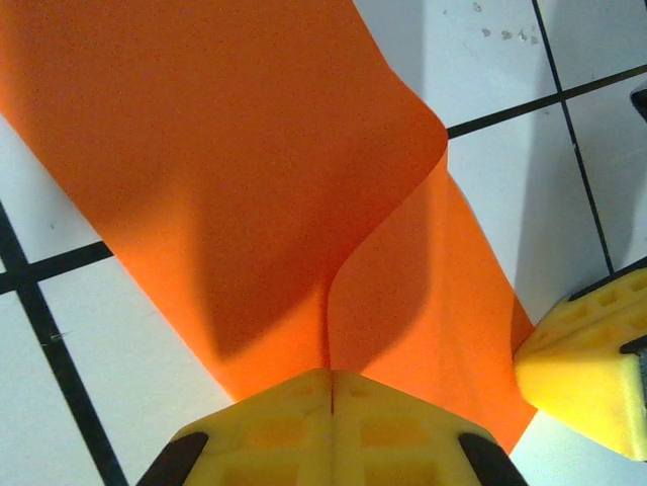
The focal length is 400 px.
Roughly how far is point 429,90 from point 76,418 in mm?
135

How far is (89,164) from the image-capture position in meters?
0.086

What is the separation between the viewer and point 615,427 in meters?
0.116

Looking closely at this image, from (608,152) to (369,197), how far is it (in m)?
0.139

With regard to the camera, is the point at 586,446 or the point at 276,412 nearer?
the point at 276,412

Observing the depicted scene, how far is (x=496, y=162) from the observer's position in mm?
148

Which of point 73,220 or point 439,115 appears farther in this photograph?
point 439,115

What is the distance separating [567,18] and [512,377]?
15.7 centimetres

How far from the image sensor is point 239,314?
0.099 metres

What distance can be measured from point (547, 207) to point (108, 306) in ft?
0.520

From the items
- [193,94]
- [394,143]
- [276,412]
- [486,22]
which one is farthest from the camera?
[486,22]

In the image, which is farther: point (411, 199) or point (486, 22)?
point (486, 22)

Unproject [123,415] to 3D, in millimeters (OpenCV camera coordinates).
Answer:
(-43, 37, 86)

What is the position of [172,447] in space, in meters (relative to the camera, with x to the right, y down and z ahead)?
(-0.023, 0.031, 0.061)

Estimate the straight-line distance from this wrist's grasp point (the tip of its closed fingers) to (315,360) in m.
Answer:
0.015

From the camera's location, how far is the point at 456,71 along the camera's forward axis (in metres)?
0.141

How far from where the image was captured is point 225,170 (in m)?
0.100

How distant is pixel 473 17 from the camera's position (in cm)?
14.7

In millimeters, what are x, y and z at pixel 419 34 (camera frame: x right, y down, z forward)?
(33, -71, 134)

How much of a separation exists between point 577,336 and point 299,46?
0.412 feet

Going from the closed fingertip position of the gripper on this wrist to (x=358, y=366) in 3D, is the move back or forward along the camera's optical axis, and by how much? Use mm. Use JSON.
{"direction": "forward", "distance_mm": 21}

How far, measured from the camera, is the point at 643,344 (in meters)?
0.109

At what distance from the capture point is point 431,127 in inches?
5.26

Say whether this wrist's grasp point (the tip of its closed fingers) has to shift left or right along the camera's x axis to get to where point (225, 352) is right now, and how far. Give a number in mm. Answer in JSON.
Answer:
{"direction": "left", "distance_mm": 25}

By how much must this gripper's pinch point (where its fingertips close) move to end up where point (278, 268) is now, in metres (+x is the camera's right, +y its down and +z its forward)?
(-0.013, -0.028, 0.011)

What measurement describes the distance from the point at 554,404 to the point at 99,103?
15.7cm

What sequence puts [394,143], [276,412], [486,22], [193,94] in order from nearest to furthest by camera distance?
[276,412] → [193,94] → [394,143] → [486,22]
